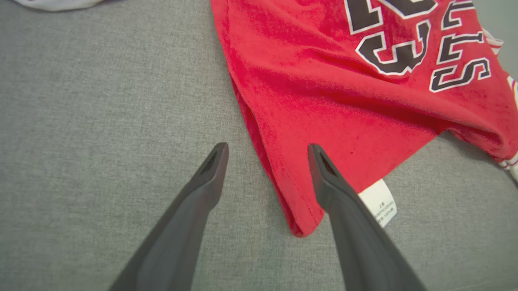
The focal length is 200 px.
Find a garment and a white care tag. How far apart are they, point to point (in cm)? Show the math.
Garment: at (344, 101), depth ≈ 16.9 cm
White care tag: at (378, 202), depth ≈ 15.2 cm
Gap in the image plane ≈ 8.4 cm
Depth gap = 16.9 − 15.2 = 1.7 cm
Total distance = √(gap in the image plane² + depth gap²) = √(8.4² + 1.7²) = 8.6 cm
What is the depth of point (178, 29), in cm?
16.4
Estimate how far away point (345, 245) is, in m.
0.063
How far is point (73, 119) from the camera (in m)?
0.125
